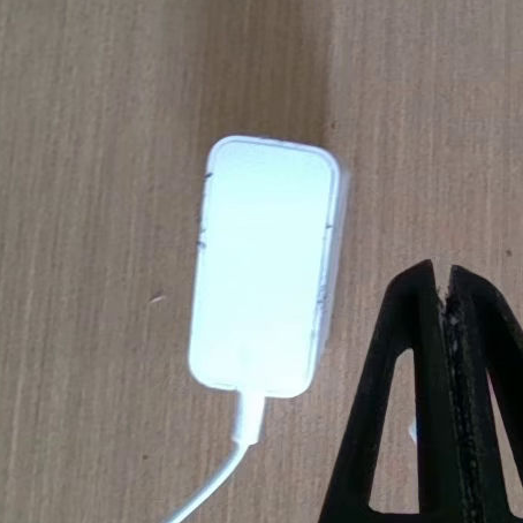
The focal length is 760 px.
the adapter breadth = 1.1 inches.
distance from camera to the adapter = 6.3 inches.
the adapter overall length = 2.1 inches.
